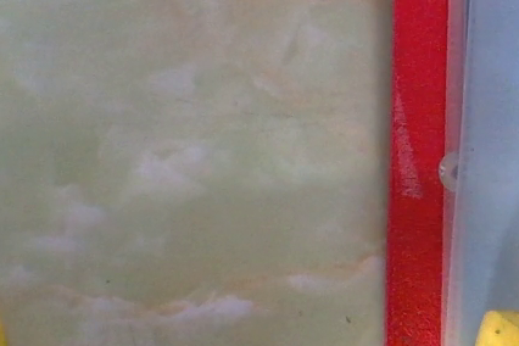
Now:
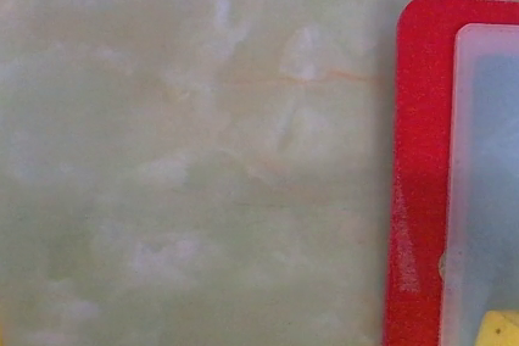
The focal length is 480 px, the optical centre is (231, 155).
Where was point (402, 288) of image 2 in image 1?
[404, 193]
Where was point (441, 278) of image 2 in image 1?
[442, 183]
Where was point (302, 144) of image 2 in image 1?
[306, 57]
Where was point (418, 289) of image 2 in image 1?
[420, 194]
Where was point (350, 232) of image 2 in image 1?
[352, 141]
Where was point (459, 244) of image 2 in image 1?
[457, 153]
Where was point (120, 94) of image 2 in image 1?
[129, 7]
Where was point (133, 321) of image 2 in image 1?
[139, 226]
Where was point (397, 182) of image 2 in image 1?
[398, 94]
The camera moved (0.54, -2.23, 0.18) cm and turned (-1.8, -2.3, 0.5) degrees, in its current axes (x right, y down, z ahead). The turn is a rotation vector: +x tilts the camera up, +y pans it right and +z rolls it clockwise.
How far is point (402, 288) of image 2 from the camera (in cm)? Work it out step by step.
Same point in image 1: (404, 193)
Lens distortion: small
Corrected for the turn = (404, 193) rotated by (1.8, 2.3, -0.5) degrees = (426, 177)
Parallax in y = 177 − 288 = -111 px
Pixels from centre = 177 − 155 = 22 px
Depth = (focal length × move down − pixels from centre × move ahead) / parallax = (480 × (-2.23) − 22 × 0.18) / (-111) = (-1070.4 − 3.96) / (-111) = -1074.36 / (-111) = 9.7 cm
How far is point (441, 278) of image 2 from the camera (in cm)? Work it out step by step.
Same point in image 1: (442, 183)
Lens distortion: small
Corrected for the turn = (442, 183) rotated by (1.8, 2.3, -0.5) degrees = (465, 166)
Parallax in y = 166 − 278 = -112 px
Pixels from centre = 166 − 155 = 11 px
Depth = (focal length × move down − pixels from centre × move ahead) / parallax = (480 × (-2.23) − 11 × 0.18) / (-112) = (-1070.4 − 1.98) / (-112) = -1072.38 / (-112) = 9.6 cm
